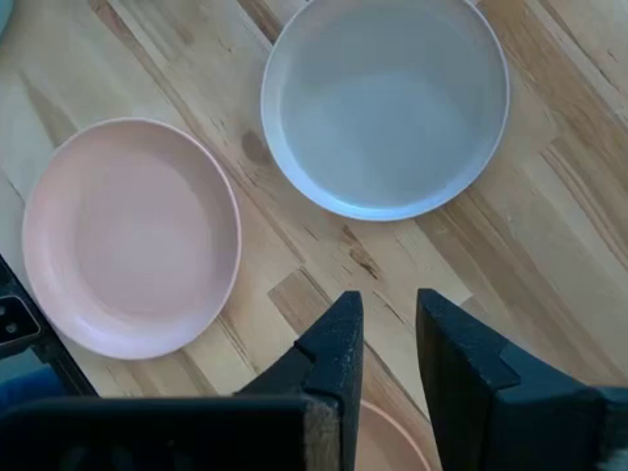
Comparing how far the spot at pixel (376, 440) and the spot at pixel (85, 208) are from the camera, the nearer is the spot at pixel (376, 440).
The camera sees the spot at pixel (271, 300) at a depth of 35.9 cm.
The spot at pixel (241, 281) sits 36.4 cm from the camera.
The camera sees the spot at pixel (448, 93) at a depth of 32.3 cm.
